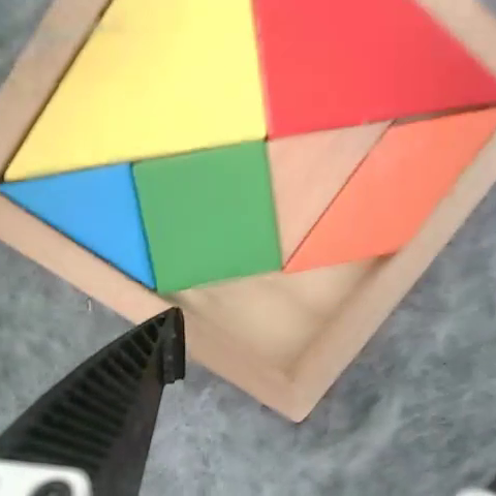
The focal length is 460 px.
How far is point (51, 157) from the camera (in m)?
0.120
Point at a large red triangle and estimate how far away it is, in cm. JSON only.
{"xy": [352, 62], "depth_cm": 12.2}
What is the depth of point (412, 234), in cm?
13.4
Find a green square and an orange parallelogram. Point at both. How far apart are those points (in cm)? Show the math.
Green square: pixel (208, 213), depth: about 12.7 cm
Orange parallelogram: pixel (395, 186), depth: about 13.0 cm
Difference across the image: about 5.3 cm
Depth difference = 13.0 - 12.7 = 0.3 cm
Distance = sqrt(difference across the image^2 + depth difference^2) = sqrt(5.3^2 + 0.3^2) = 5.3 cm
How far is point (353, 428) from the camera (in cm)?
15.7
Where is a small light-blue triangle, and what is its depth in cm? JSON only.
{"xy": [90, 207], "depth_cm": 12.4}
